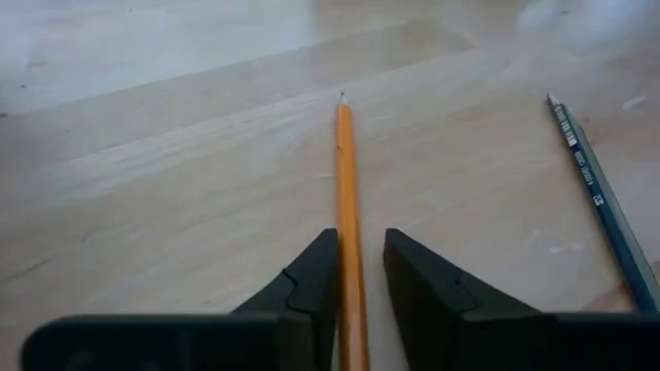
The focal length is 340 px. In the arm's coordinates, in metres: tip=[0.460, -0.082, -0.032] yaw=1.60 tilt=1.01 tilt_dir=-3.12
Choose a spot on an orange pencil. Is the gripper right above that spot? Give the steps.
Orange pencil: at (354, 330)
Going straight down, the gripper lands at: (363, 246)
Gap right in the image: about -0.005 m
Gap up in the image: about -0.029 m
Image right, in the arm's axes = (cos(yaw), sin(yaw)) = (cos(1.60), sin(1.60)) = (-0.029, 1.000)
Image up, in the arm's axes = (-sin(yaw), cos(yaw)) = (-1.000, -0.029)
Move = gap right * image right + gap up * image up = -0.005 * (-0.029, 1.000) + (-0.029) * (-1.000, -0.029) = (0.029, -0.004) m
Target = tip + move = (0.460, -0.082) + (0.029, -0.004) = (0.489, -0.086) m
Distance to move = sqrt(0.029^2 + (-0.004)^2) = 0.029 m
Lined up (within 0.02 m)? 0.029 >= 0.02, so no
